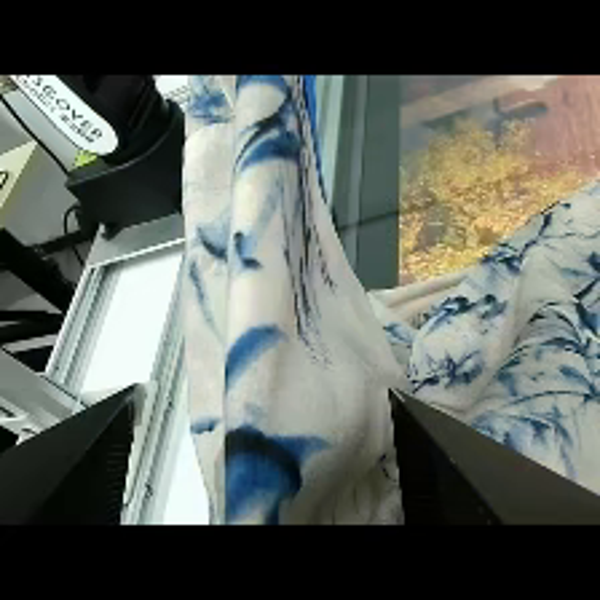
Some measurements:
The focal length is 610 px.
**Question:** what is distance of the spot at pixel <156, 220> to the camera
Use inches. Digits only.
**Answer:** 25

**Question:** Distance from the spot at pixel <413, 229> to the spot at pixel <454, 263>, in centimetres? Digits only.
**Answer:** 6

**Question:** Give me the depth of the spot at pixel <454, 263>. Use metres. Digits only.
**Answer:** 0.44

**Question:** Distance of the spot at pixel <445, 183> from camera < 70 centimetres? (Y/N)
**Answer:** Y

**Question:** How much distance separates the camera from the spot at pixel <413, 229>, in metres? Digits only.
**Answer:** 0.48

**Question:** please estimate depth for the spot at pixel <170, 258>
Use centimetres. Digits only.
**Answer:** 63

